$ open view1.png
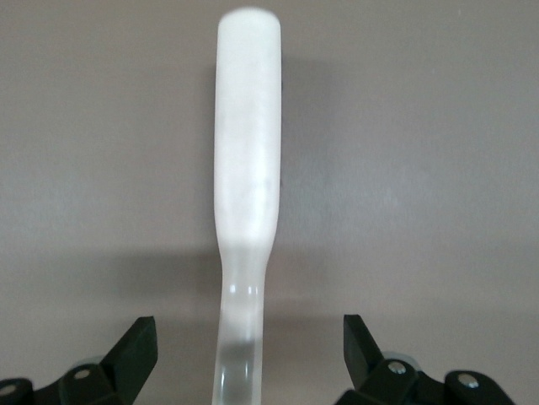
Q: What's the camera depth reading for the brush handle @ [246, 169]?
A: I'd say 7.0 inches.
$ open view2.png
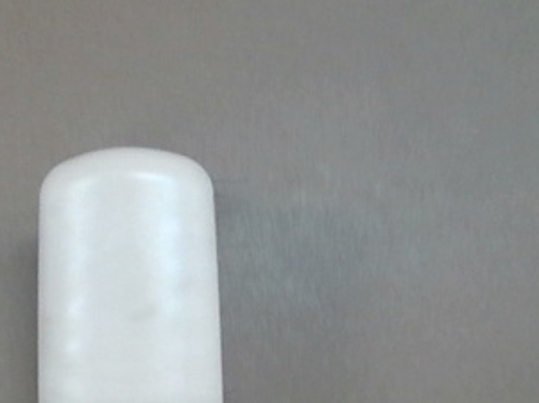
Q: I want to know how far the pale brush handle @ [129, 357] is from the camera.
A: 5.2 inches or so.
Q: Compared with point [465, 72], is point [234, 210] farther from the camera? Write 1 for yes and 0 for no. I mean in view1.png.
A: 0
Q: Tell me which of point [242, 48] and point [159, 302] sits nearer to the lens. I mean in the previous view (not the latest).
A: That's point [242, 48].
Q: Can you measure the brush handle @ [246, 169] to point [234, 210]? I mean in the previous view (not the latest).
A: Looks like 0.9 inches.
